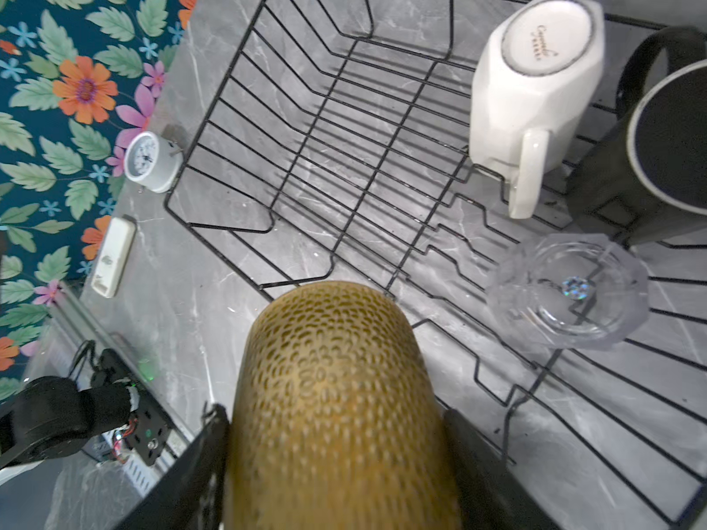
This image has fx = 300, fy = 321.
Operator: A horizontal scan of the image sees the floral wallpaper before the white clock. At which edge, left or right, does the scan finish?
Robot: right
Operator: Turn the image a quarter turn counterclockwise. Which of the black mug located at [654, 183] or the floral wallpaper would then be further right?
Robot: the black mug
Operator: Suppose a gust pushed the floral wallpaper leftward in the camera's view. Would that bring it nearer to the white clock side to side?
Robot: no
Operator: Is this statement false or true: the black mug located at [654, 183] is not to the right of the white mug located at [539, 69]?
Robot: false
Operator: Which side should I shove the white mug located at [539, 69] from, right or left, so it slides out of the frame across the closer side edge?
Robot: left
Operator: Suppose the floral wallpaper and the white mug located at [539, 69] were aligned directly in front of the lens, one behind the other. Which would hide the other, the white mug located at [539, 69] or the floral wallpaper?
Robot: the white mug
